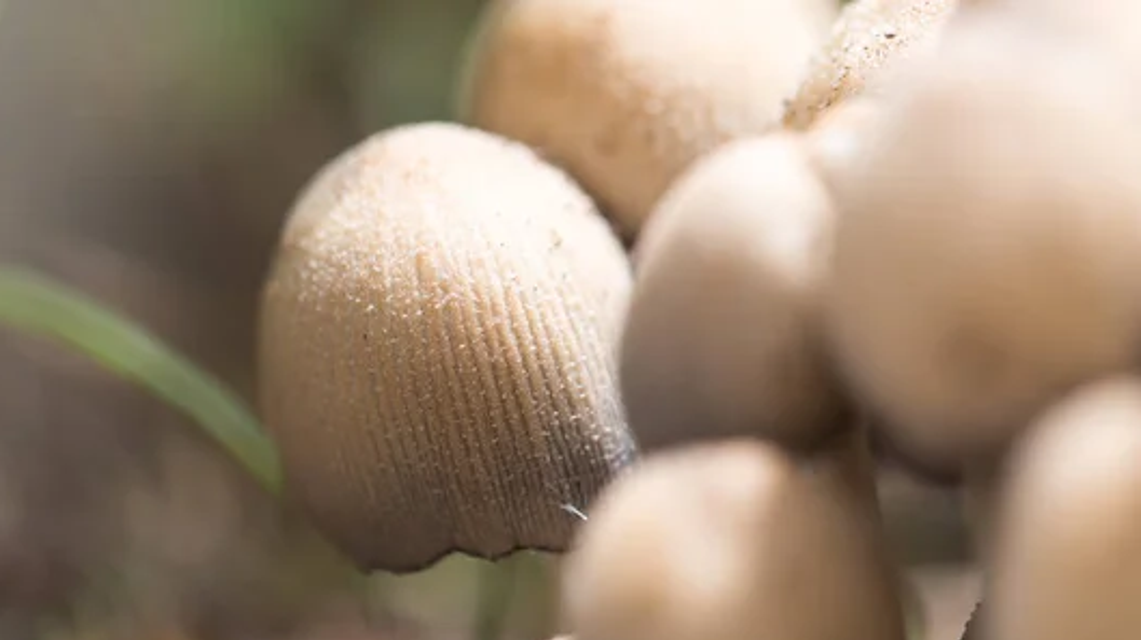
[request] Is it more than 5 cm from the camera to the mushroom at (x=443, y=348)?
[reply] yes
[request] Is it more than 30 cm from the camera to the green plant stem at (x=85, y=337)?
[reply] no
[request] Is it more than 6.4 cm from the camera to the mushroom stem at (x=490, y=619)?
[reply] yes
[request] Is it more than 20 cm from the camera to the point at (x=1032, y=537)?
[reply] no
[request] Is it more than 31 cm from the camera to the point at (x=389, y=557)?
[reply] no
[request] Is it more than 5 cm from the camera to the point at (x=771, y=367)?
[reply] yes
